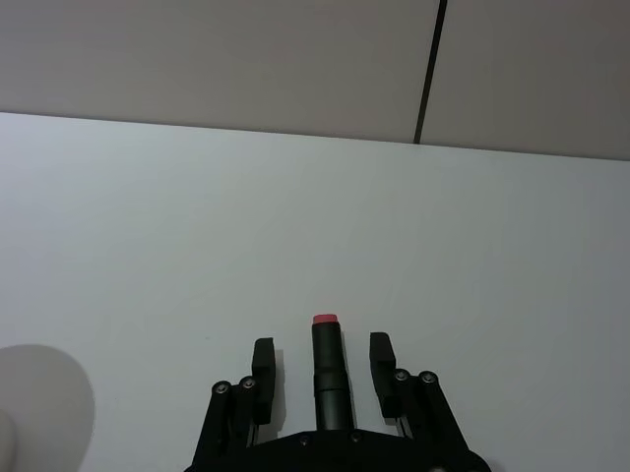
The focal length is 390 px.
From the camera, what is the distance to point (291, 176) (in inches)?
10.89

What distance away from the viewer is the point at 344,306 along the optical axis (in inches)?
8.31

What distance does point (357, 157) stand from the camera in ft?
0.932

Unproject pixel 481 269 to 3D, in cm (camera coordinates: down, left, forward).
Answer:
(1.9, -9.7, 22.3)

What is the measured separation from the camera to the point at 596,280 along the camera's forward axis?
0.217 meters

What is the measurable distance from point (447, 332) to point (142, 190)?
0.225 meters

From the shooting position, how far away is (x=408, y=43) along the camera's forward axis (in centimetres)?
24.8

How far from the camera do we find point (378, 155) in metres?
0.286

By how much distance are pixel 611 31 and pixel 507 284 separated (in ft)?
0.523

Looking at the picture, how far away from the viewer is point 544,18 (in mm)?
223

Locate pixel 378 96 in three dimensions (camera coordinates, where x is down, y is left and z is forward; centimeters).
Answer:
(-10.2, -4.8, 28.1)

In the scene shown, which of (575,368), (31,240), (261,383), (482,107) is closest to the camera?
(261,383)

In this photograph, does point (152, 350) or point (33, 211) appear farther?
point (33, 211)

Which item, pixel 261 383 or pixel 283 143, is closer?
pixel 261 383

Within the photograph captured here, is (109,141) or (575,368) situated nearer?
(575,368)

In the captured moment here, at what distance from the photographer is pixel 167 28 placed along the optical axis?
0.879ft

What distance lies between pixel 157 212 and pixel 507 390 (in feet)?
0.766

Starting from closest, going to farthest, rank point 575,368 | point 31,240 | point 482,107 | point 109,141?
point 575,368 → point 31,240 → point 482,107 → point 109,141

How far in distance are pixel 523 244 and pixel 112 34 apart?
0.315 m

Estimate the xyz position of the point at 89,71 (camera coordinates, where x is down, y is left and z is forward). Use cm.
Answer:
(-13.1, 17.8, 30.5)

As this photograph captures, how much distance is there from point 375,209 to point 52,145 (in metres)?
0.265

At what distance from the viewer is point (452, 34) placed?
239mm

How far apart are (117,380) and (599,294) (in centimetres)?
25.6
